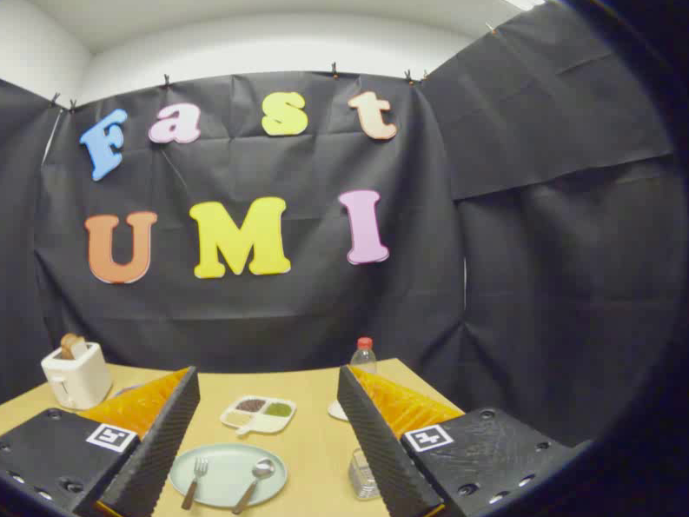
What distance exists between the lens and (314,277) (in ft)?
3.353

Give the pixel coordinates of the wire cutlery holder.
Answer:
(361, 473)

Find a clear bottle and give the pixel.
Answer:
(363,355)

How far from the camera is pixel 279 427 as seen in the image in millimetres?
484

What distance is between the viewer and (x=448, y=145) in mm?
1140

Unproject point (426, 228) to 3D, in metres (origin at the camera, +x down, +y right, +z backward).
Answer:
(-0.135, 0.346, -1.133)

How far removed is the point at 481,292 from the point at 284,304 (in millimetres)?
806

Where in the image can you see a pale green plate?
(227, 484)

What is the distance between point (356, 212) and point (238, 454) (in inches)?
38.33

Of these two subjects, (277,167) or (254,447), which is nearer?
(254,447)

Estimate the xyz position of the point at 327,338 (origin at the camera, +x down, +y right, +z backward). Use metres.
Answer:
(0.349, -0.055, -1.032)

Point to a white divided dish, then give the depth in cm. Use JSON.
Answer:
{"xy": [258, 414], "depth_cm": 53.0}

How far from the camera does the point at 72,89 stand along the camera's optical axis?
25.86 inches

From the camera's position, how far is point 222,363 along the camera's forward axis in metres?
0.905

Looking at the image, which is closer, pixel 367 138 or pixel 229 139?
pixel 229 139

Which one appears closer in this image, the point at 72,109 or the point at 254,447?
the point at 254,447

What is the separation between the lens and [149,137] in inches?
32.46

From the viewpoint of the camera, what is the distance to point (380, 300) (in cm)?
110.9

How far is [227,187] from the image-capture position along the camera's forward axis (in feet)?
3.076

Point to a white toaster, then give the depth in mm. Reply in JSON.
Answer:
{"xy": [76, 374], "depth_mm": 347}

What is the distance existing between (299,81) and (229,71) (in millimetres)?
338

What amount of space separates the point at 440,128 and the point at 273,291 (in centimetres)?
114.1
